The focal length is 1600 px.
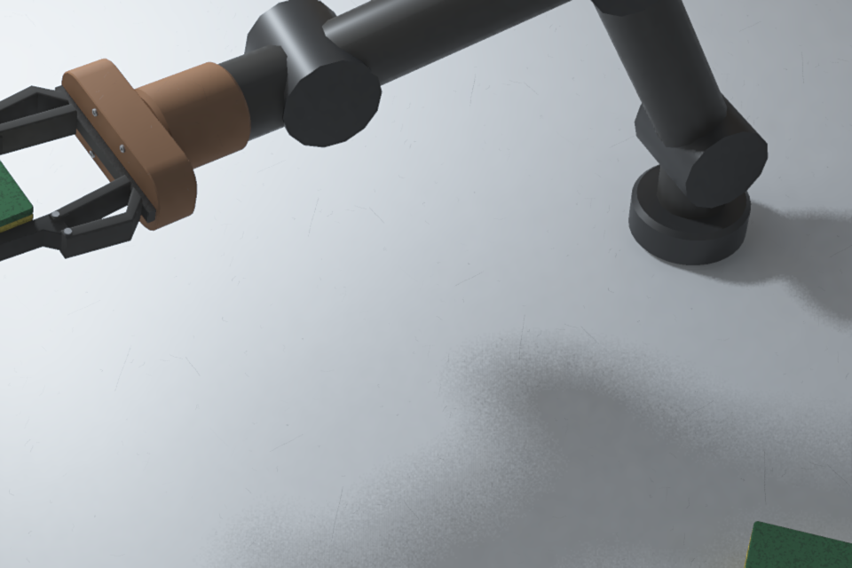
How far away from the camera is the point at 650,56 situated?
1111 millimetres

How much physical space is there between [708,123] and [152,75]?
52.6 cm

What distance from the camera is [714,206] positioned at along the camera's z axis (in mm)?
1230

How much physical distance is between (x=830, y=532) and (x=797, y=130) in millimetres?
426

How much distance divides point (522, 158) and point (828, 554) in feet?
1.526

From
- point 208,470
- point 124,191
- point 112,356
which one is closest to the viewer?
point 124,191

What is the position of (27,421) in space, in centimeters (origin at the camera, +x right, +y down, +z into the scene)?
(-28.7, 9.9, 115.8)

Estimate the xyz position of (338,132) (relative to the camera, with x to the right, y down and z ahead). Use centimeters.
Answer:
(-6.0, -10.4, 110.7)

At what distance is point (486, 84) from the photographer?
4.688 feet

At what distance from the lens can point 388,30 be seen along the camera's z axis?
1.069 metres

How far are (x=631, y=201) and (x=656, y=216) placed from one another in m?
0.031

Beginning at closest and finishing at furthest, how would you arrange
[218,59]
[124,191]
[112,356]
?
[124,191] → [112,356] → [218,59]

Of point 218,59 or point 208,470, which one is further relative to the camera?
point 218,59

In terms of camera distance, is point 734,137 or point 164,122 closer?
point 164,122

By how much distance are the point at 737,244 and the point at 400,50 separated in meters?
0.352

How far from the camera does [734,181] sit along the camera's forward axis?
122.0 centimetres

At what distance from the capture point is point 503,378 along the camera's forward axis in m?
1.186

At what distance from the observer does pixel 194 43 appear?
1472 millimetres

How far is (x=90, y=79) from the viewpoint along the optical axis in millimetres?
1030

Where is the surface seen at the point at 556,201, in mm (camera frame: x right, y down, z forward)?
(107, -68, 1321)

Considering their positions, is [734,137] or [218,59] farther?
[218,59]

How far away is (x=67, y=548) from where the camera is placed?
1080mm
